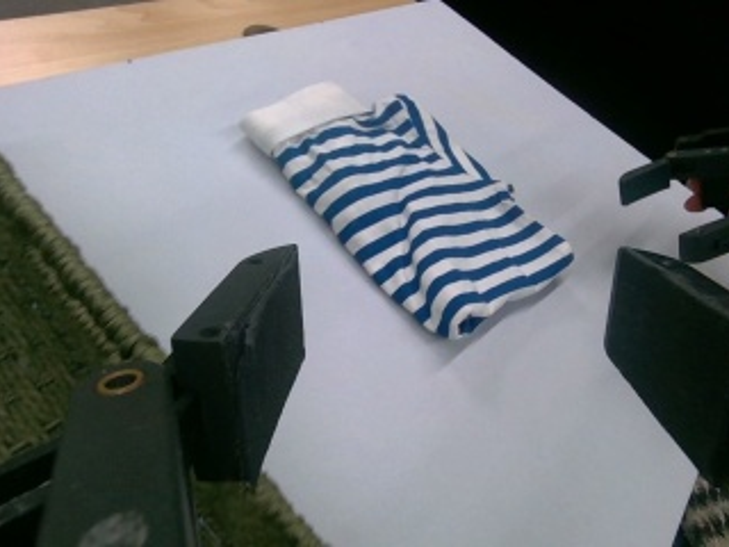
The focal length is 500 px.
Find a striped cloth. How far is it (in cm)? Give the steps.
Location: (431, 222)
Edge pixels: (294, 93), (510, 300)
Size in pixels = √((510 − 294)² + (300 − 93)²) = 299 px
Real size ≈ 21.4 cm
Distance = focal length × real size / size in pixels = 500 × 21.4 / 299 = 35.8 cm
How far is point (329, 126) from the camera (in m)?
0.36
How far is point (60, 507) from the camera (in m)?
0.05
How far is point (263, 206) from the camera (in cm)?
33.6
